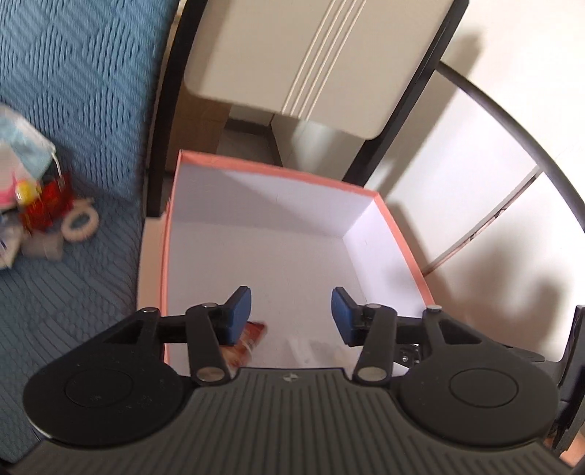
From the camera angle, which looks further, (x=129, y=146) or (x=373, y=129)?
(x=373, y=129)

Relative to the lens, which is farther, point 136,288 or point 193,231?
point 193,231

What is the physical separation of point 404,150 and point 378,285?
28.9cm

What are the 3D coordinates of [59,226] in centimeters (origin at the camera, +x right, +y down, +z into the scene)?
(-31.5, -0.6, 27.2)

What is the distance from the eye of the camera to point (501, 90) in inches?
12.63

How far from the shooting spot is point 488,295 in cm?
33.5

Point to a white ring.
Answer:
(80,221)

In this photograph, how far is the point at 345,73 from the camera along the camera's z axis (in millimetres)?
309

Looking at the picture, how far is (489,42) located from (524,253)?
0.39 meters

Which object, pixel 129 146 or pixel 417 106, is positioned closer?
pixel 129 146

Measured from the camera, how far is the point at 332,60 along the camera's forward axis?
11.49 inches

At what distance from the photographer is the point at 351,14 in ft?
0.81

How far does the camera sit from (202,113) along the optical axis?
760mm

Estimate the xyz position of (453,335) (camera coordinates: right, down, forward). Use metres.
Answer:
(0.055, 0.036, 0.078)

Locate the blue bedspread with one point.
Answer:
[73, 91]

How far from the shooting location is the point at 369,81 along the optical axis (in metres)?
0.33

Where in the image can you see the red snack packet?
(246, 344)

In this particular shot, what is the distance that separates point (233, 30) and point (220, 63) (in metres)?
0.04

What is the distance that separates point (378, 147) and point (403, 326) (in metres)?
0.38

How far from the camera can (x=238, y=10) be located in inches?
8.64
